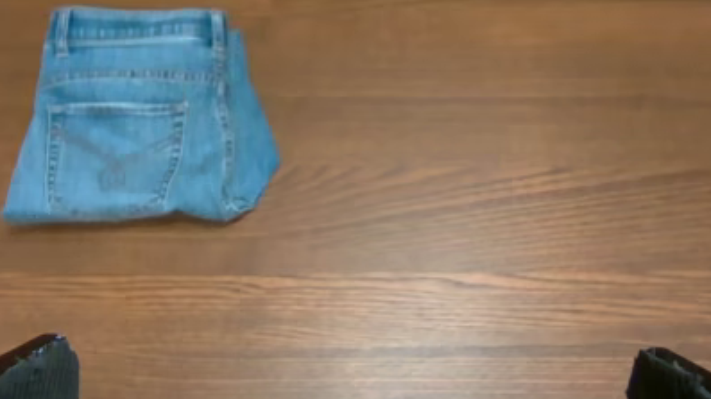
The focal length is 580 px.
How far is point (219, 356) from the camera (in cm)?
54.4
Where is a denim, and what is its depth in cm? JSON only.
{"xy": [149, 142], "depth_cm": 58.9}
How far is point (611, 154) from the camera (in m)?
0.67
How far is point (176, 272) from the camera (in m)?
0.58
